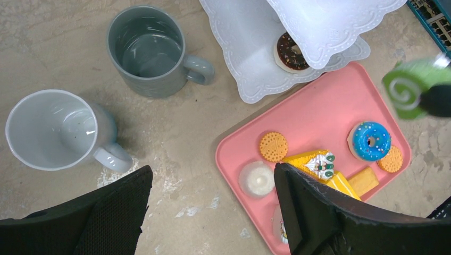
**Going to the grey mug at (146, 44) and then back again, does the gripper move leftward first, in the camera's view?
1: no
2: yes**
2: yes

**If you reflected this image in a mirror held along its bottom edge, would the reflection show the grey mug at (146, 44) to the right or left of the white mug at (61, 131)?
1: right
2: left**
1: right

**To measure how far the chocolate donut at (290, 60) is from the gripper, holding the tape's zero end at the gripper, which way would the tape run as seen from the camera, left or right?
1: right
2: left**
1: right

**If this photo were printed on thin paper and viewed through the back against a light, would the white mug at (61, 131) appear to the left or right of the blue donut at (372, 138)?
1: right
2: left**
1: right

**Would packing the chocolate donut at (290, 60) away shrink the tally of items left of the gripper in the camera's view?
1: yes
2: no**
2: no

